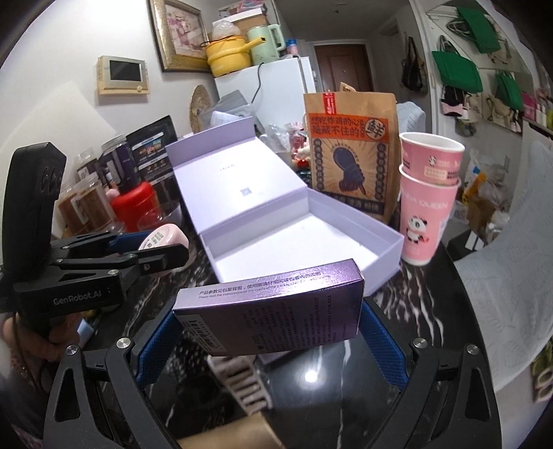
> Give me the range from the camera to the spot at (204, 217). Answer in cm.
It's roughly 36.2 centimetres from the lens.
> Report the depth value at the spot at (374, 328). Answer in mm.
About 86 millimetres.
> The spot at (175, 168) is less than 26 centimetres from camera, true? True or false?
false
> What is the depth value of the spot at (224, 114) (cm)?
I'd estimate 59.0 centimetres.
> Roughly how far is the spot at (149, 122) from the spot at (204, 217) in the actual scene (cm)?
Just about 57.6 centimetres.
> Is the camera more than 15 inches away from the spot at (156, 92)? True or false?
true
